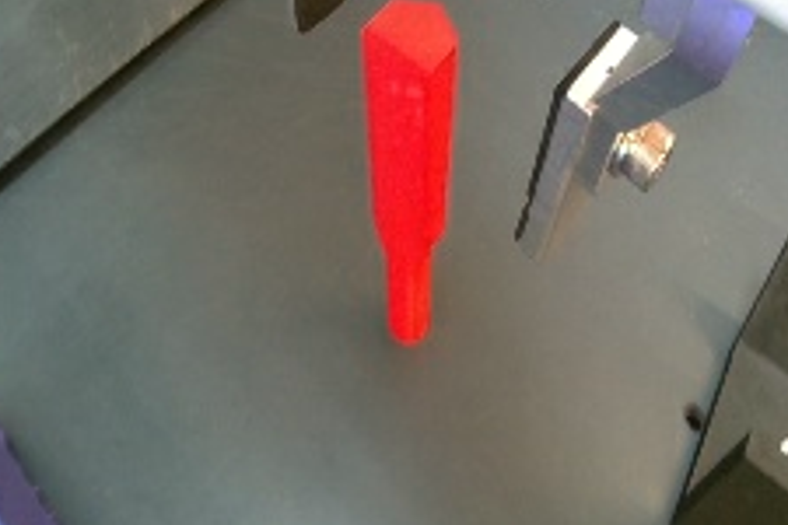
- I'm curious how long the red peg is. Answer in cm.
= 9.8
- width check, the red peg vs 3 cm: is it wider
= Nope.
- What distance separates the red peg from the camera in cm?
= 12.3
